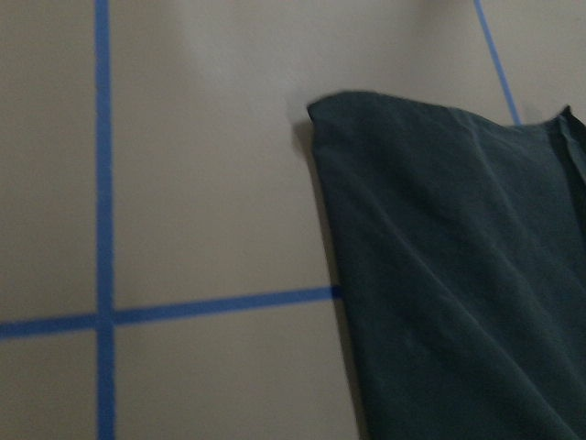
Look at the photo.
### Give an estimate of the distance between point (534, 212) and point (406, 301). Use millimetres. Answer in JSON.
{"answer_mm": 182}

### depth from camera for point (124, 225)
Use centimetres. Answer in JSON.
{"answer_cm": 27.3}

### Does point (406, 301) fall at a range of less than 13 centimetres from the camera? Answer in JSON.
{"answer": false}

